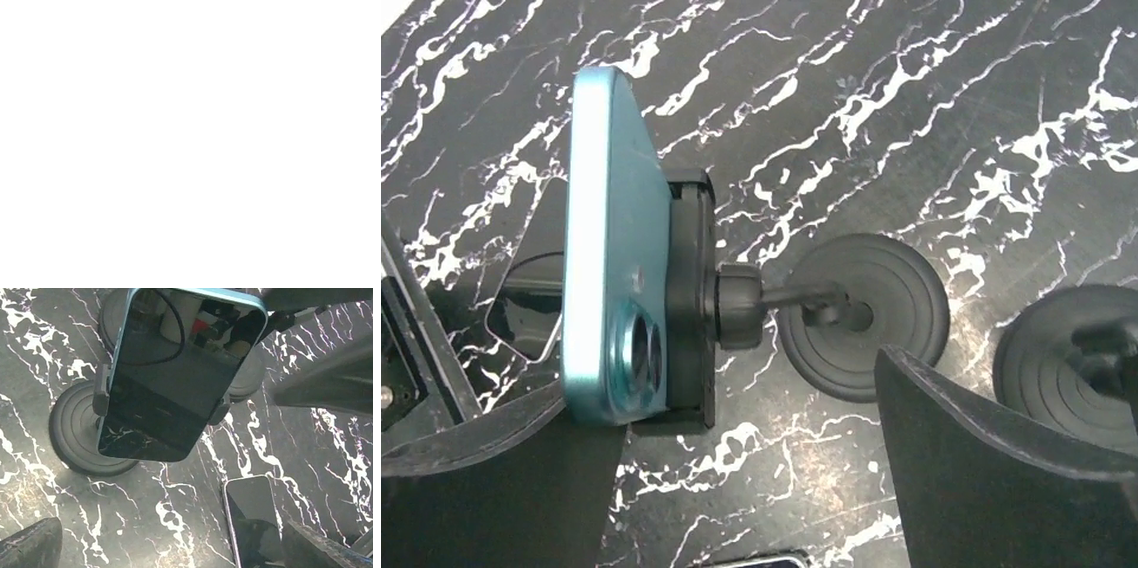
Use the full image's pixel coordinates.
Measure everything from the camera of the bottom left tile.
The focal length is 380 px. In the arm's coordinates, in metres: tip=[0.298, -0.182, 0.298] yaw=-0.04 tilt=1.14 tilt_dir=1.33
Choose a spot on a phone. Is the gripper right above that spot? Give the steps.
Phone: pixel (183, 367)
Going straight down, the gripper lands at: (66, 551)
Offset right in the picture ≈ 0.023 m
Offset up in the picture ≈ 0.095 m
Picture right, in the arm's axes = (cos(yaw), sin(yaw)) = (cos(-0.04), sin(-0.04)) = (0.999, -0.040)
Picture up, in the arm's axes = (-sin(yaw), cos(yaw)) = (0.040, 0.999)
Move = offset right * picture right + offset up * picture up = 0.023 * (0.999, -0.040) + 0.095 * (0.040, 0.999) = (0.027, 0.094) m
Target = tip + move = (0.298, -0.182) + (0.027, 0.094) = (0.325, -0.088) m
Length of the move = sqrt(0.027^2 + 0.094^2) = 0.098 m
Lined up (within 0.02 m)? 0.098 >= 0.02, so no
